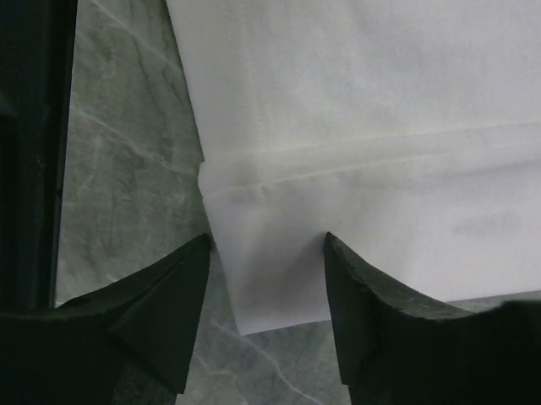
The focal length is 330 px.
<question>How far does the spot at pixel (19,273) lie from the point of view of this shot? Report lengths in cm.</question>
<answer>The camera is 15cm from the spot at pixel (19,273).</answer>
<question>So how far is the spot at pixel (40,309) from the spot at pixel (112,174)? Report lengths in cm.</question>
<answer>The distance is about 8cm.</answer>
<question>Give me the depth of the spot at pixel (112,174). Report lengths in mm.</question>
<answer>139mm, roughly.</answer>
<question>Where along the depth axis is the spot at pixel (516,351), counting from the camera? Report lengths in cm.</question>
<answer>3cm.</answer>
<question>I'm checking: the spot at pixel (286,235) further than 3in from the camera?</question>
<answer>yep</answer>
